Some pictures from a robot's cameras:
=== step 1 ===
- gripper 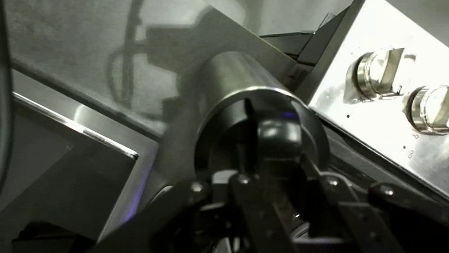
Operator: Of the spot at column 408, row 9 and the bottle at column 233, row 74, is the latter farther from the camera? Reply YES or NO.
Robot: NO
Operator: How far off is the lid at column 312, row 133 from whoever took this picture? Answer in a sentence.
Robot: Judging by eye, the lid at column 312, row 133 is 17.7 centimetres from the camera.
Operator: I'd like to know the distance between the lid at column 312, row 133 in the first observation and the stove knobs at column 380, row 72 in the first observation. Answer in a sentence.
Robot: The lid at column 312, row 133 in the first observation and the stove knobs at column 380, row 72 in the first observation sit about 17.6 centimetres from each other.
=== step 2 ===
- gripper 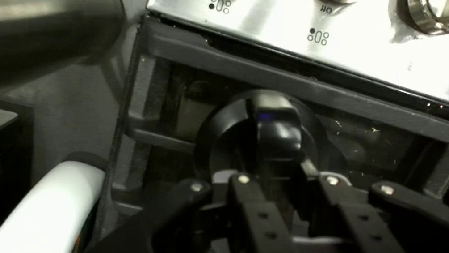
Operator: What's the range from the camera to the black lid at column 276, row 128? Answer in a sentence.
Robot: The black lid at column 276, row 128 sits 15.5 centimetres from the camera.
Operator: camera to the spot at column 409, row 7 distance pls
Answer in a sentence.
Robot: From the lens, the spot at column 409, row 7 is about 23.5 centimetres away.
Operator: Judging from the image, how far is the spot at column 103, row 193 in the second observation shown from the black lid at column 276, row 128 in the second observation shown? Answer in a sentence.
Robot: From the spot at column 103, row 193 in the second observation shown to the black lid at column 276, row 128 in the second observation shown it is 15.8 centimetres.
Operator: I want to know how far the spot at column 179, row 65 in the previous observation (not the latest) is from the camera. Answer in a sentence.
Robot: The depth of the spot at column 179, row 65 in the previous observation (not the latest) is 37.8 centimetres.
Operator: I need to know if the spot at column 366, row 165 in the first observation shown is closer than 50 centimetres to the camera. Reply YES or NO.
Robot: YES
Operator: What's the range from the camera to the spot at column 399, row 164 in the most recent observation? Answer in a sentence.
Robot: From the lens, the spot at column 399, row 164 in the most recent observation is about 31.1 centimetres away.
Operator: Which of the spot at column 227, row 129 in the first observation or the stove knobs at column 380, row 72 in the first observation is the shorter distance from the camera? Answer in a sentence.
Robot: Of the stove knobs at column 380, row 72 in the first observation and the spot at column 227, row 129 in the first observation, the one nearer the lens is the spot at column 227, row 129 in the first observation.
